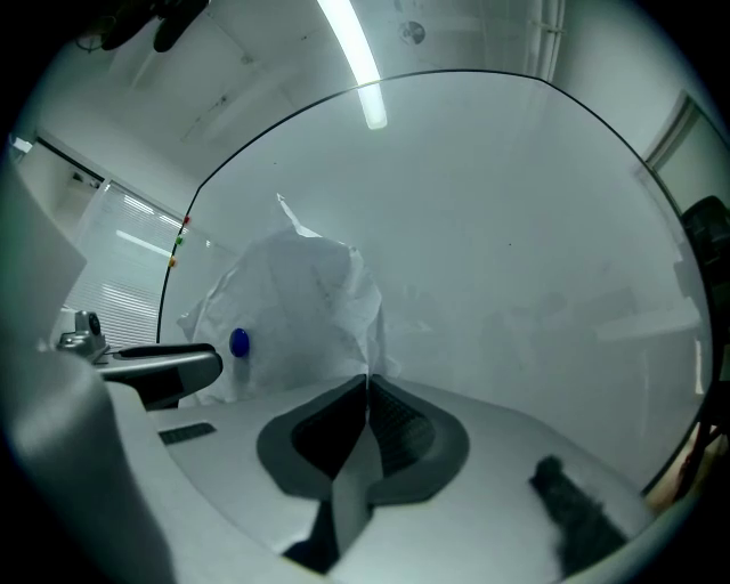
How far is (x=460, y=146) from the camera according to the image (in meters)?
0.141

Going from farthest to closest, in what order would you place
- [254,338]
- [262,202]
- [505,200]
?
1. [262,202]
2. [254,338]
3. [505,200]

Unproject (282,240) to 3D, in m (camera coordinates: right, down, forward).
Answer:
(-0.091, -0.054, 0.168)

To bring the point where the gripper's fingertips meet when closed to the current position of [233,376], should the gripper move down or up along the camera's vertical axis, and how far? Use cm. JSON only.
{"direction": "down", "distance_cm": 3.8}

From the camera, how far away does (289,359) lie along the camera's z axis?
12.9 centimetres

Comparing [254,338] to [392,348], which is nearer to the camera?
[392,348]

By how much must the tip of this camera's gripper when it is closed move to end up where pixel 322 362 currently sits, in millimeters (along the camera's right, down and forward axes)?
(-30, 4, 24)

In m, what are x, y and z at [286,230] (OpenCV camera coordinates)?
(-0.088, -0.065, 0.170)

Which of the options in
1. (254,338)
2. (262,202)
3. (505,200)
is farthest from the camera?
(262,202)

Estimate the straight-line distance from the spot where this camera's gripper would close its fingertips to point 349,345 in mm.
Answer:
25

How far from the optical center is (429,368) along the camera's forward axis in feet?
0.331

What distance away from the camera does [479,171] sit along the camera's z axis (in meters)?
0.127

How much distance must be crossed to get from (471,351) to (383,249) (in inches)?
3.78

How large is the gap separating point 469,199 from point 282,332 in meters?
0.196

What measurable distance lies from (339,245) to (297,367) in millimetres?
109

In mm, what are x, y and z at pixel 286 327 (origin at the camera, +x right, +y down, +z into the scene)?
(-69, 32, 138)

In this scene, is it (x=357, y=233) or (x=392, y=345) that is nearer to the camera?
(x=392, y=345)

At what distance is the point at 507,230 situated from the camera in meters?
0.107

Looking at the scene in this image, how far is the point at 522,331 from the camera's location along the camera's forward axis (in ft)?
0.291

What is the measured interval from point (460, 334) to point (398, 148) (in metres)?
0.201

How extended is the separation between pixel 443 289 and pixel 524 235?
0.081 meters

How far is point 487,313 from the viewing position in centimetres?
9.9

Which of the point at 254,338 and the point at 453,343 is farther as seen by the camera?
the point at 254,338

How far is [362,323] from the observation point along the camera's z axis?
0.129m

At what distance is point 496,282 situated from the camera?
10.2cm

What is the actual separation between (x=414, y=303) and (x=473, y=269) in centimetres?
4.9

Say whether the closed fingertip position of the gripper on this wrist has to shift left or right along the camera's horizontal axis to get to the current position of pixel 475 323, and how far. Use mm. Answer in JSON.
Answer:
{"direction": "right", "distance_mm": 76}
